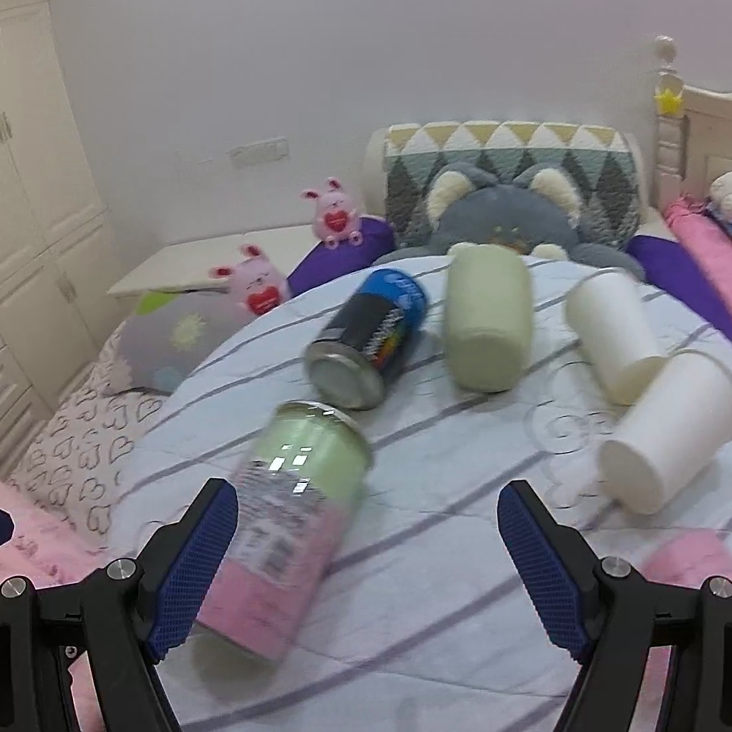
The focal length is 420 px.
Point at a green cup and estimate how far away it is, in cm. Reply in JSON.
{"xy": [486, 328], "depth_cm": 26.8}
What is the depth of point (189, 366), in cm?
102.0
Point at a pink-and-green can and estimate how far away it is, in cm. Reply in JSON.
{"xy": [286, 522], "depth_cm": 17.7}
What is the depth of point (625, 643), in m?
0.051
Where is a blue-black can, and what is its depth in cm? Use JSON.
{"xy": [373, 334], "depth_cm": 28.6}
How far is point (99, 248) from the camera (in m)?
1.562
